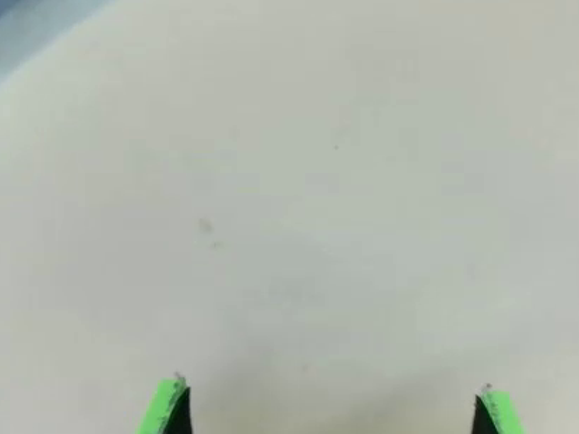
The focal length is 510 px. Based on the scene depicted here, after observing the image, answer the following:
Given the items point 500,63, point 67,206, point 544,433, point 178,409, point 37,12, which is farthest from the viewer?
point 37,12

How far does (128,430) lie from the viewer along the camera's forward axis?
262mm

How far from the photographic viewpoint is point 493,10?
0.27 m

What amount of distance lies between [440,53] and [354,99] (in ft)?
0.18

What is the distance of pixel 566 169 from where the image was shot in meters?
0.25

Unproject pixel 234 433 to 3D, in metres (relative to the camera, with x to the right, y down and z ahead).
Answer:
(-0.029, 0.113, 0.252)

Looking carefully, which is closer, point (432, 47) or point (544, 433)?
point (544, 433)

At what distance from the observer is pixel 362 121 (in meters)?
0.27

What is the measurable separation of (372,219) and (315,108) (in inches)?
2.66

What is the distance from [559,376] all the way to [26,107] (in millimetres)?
360

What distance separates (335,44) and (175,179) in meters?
0.12

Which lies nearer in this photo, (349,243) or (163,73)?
(349,243)

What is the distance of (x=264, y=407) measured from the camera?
252mm

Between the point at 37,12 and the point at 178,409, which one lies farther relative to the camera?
the point at 37,12

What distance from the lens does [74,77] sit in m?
0.31

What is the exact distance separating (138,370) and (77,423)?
0.179 ft

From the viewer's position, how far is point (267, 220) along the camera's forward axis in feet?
0.88

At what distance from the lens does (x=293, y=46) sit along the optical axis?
283 mm

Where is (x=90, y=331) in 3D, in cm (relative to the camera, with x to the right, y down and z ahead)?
(-11.5, 6.3, 27.5)

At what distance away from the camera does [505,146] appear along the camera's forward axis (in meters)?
0.25

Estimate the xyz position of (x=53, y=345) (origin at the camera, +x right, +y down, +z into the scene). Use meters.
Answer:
(-0.141, 0.073, 0.277)

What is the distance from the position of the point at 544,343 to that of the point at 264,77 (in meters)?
0.21

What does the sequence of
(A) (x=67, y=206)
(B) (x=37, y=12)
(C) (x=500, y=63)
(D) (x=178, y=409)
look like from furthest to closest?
(B) (x=37, y=12) → (A) (x=67, y=206) → (C) (x=500, y=63) → (D) (x=178, y=409)
